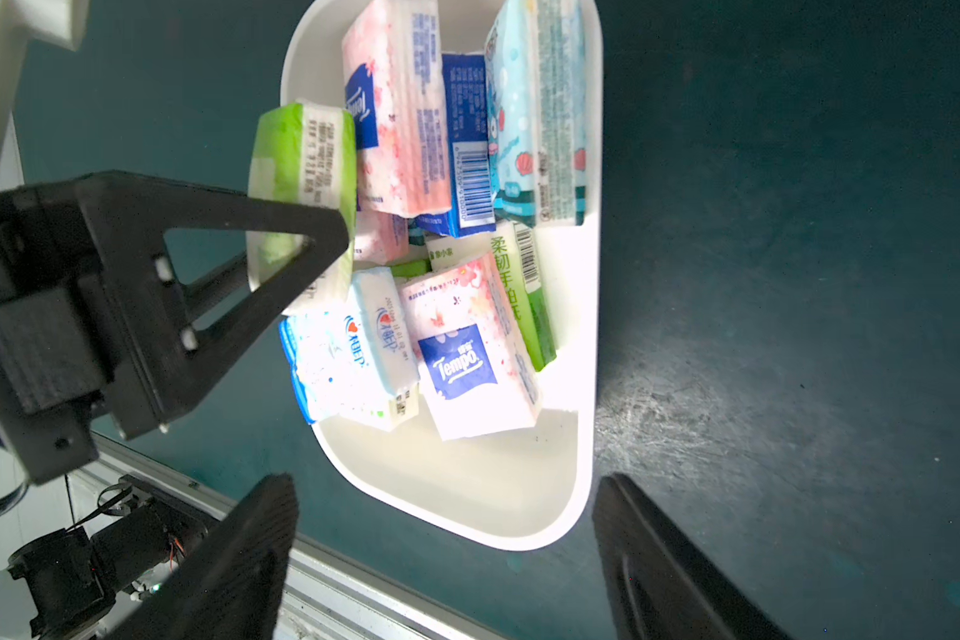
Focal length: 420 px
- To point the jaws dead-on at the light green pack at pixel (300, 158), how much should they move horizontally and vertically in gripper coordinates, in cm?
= 6 left, 5 up
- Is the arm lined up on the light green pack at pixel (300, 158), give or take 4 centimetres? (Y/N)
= N
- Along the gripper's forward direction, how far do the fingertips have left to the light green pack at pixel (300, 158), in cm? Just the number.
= 11
